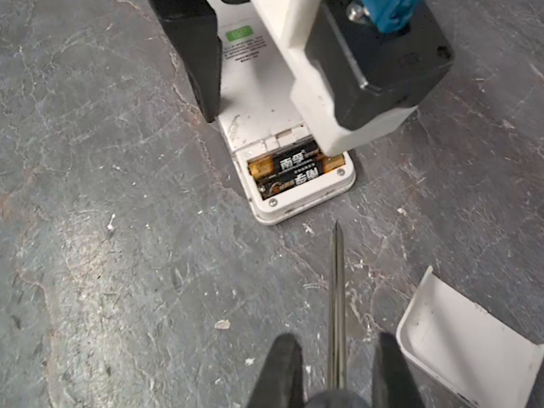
Measured in 3D, the distance from the spot at (424, 147) to the spot at (496, 175) is 4.0 cm.
The distance between the lens and the spot at (155, 39) is 27.9 cm.
The depth of the spot at (424, 147) is 23.1 cm.
The z-distance from the camera to the spot at (409, 224) is 21.9 cm.
Taking depth into account, the spot at (409, 224) and the spot at (525, 401) are 8.2 cm apart.
The spot at (148, 248) and the spot at (525, 401) differ in depth, and the closer of them is the spot at (525, 401).
Of the spot at (496, 175) and the spot at (349, 105), the one farther from the camera is the spot at (496, 175).
Taking depth into account, the spot at (155, 39) and the spot at (148, 248) are 12.5 cm apart.
